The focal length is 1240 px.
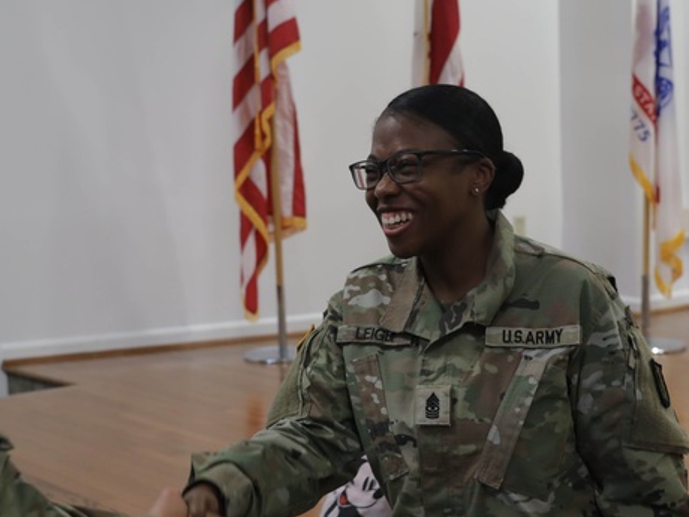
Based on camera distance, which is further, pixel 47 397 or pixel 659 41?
pixel 659 41

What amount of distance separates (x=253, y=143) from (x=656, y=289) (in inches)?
96.4

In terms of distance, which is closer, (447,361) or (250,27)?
(447,361)

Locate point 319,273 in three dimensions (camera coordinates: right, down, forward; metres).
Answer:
(-0.12, 0.07, 6.04)

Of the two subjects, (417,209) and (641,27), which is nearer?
(417,209)

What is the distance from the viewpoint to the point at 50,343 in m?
5.33

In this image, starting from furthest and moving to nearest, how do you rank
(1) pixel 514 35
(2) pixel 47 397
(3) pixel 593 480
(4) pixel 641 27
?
(1) pixel 514 35 → (4) pixel 641 27 → (2) pixel 47 397 → (3) pixel 593 480

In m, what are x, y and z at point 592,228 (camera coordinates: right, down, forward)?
(1.32, -0.16, 6.59)

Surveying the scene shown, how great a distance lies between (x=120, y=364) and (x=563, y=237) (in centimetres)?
273

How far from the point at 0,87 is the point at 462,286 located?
3.91 m

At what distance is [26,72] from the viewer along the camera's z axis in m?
5.18

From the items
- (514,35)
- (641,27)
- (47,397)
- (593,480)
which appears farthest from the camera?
(514,35)

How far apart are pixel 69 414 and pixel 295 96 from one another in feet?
7.08

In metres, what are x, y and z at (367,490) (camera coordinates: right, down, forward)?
(0.04, 0.35, 1.87)

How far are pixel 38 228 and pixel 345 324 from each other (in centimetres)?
383

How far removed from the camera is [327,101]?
235 inches

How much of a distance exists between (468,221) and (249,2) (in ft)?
11.9

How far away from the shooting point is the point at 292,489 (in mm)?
1643

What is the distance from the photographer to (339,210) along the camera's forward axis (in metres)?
6.07

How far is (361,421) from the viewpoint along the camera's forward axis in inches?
64.2

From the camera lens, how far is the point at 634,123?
5.46m

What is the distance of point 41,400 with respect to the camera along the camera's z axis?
454 cm

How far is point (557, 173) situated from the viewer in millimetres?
6782
